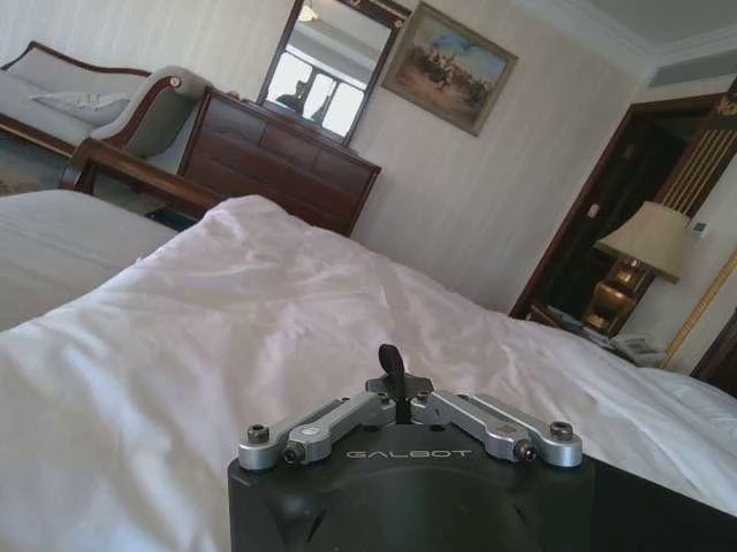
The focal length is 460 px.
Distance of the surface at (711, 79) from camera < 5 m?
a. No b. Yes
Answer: b
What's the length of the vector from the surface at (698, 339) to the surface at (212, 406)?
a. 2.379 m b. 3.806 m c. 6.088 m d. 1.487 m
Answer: a
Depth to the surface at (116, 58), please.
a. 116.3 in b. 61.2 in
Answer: a
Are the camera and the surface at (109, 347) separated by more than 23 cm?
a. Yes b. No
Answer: a
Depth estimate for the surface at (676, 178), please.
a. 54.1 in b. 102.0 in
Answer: b
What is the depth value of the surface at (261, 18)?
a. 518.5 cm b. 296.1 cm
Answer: b
